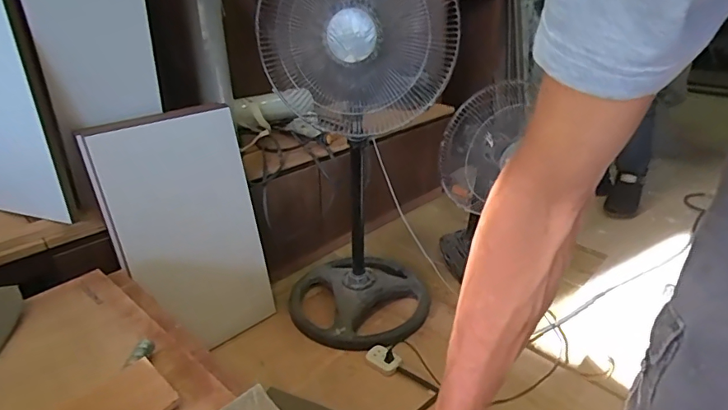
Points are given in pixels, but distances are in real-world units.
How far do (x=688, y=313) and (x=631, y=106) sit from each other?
302mm

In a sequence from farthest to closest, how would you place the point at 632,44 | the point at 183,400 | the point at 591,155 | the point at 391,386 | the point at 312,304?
the point at 312,304 → the point at 391,386 → the point at 183,400 → the point at 591,155 → the point at 632,44

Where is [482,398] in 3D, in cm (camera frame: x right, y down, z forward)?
(9.8, 16.0, 37.8)

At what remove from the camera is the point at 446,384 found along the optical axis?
388 millimetres

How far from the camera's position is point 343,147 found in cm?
151.9

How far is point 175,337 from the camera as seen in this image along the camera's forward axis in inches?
29.47

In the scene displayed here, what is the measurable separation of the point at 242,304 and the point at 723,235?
115.4cm

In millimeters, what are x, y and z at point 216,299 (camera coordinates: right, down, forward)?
(-406, 259, 1259)

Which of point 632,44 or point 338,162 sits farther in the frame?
point 338,162

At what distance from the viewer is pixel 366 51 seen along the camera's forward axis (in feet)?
2.990

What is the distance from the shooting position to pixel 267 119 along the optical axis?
1.619 m

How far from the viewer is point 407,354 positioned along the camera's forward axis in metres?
1.177

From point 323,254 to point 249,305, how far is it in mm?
407

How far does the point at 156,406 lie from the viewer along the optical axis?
23.68 inches

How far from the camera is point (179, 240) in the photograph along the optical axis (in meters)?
1.148

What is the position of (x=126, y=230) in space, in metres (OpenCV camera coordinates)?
(-0.544, 0.058, 1.050)

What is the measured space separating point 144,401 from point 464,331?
18.10 inches

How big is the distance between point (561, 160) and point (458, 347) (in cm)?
18.0

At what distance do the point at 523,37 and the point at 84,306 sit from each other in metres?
2.419

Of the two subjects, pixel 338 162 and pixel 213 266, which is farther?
pixel 338 162

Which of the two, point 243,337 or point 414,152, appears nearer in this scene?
point 243,337

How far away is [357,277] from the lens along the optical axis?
1.345 m

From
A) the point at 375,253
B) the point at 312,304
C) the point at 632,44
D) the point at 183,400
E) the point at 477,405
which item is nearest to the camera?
the point at 632,44
